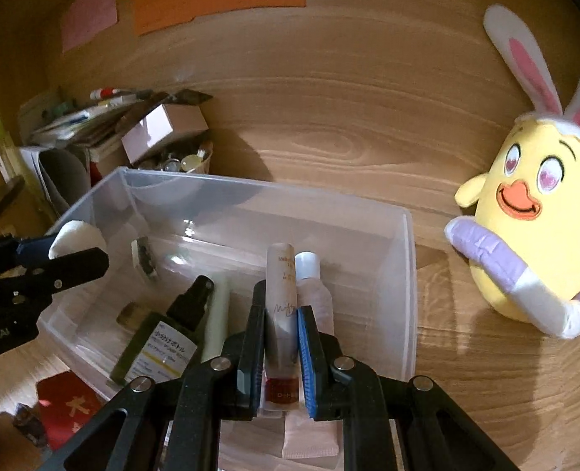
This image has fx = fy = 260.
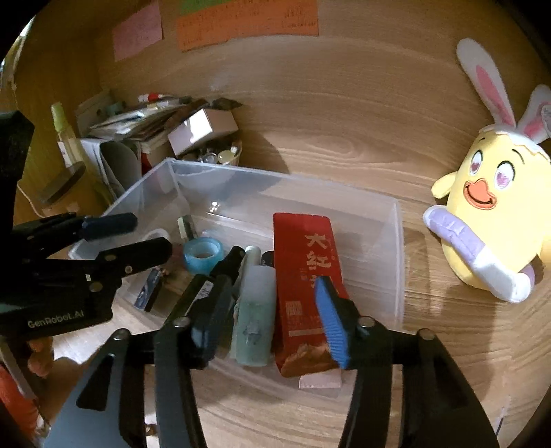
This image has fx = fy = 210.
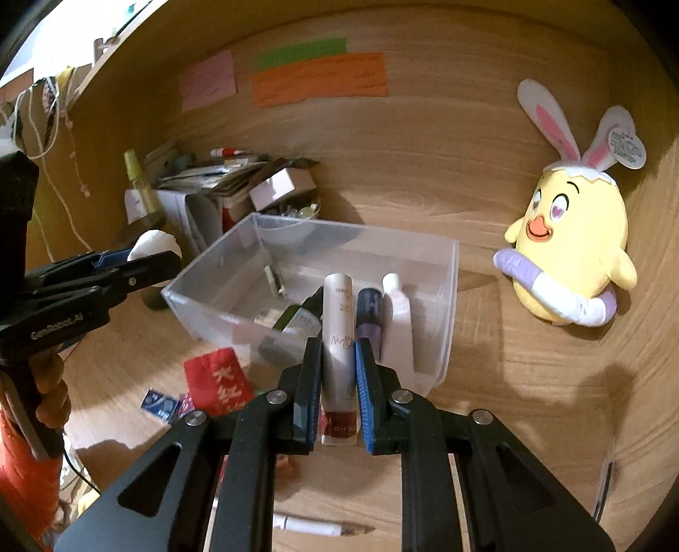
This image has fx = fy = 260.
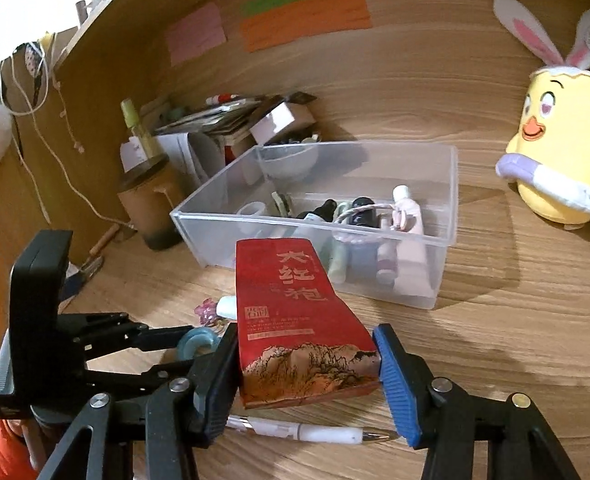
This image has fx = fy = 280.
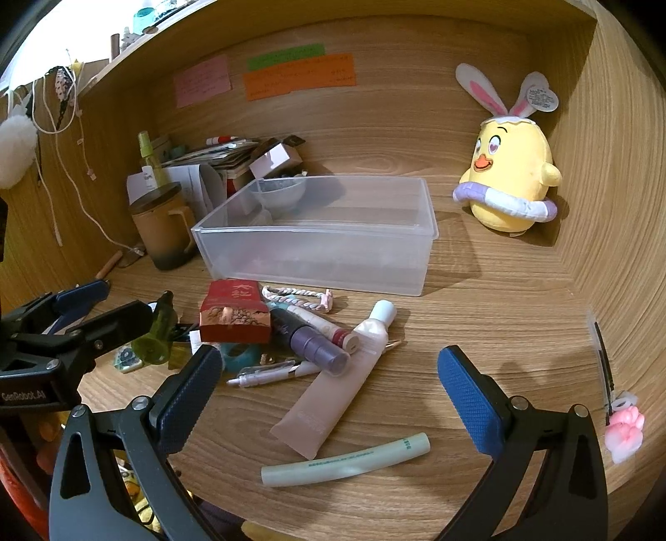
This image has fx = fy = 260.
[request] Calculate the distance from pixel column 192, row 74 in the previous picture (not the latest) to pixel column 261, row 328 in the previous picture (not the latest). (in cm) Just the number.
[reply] 53.0
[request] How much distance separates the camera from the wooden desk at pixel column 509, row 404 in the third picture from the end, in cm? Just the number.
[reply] 17.7
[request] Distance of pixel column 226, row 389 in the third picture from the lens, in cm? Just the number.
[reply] 19.7
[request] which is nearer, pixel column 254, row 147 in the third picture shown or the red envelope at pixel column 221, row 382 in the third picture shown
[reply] red envelope at pixel column 221, row 382 in the third picture shown
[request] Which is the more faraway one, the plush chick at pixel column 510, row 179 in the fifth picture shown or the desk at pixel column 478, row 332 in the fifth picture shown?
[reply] plush chick
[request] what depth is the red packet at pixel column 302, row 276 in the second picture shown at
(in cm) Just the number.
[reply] 15.2
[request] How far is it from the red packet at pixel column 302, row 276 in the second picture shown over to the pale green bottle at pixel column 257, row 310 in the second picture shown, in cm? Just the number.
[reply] 4.2
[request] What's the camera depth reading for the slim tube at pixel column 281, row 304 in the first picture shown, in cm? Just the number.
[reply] 11.4
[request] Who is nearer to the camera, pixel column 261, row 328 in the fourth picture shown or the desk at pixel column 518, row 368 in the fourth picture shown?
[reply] pixel column 261, row 328 in the fourth picture shown
